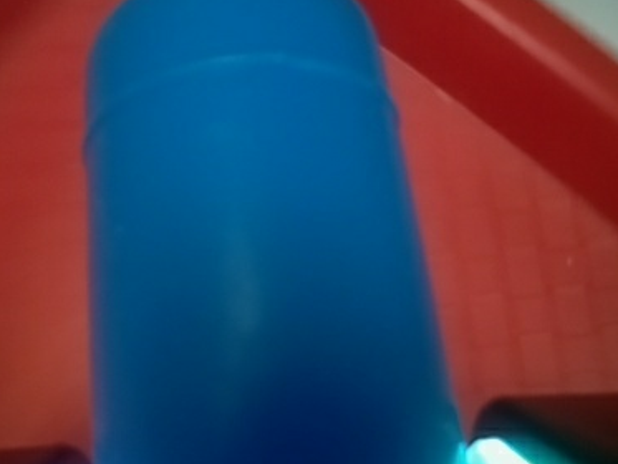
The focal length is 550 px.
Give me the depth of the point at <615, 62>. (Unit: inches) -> 3.9
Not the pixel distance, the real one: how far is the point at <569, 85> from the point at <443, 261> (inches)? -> 1.5
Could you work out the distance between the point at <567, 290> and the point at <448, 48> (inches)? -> 2.1
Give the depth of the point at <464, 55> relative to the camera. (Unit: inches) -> 4.2
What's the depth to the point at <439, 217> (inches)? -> 4.3
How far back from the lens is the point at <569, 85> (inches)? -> 3.9
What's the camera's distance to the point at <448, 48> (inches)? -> 4.2
